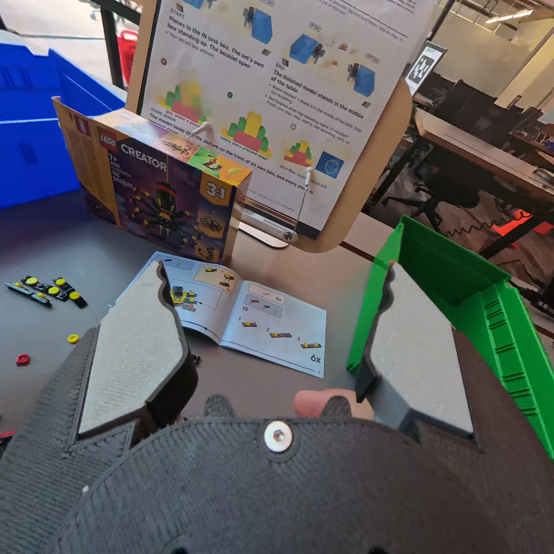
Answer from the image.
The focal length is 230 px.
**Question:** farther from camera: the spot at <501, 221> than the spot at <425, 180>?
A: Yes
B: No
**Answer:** A: Yes

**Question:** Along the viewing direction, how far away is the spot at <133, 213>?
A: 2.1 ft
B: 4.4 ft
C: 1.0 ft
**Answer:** C: 1.0 ft

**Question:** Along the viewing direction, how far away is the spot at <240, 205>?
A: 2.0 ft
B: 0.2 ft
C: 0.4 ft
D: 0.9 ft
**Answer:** D: 0.9 ft

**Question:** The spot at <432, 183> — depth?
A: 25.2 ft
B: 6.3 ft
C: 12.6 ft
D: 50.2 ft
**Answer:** B: 6.3 ft

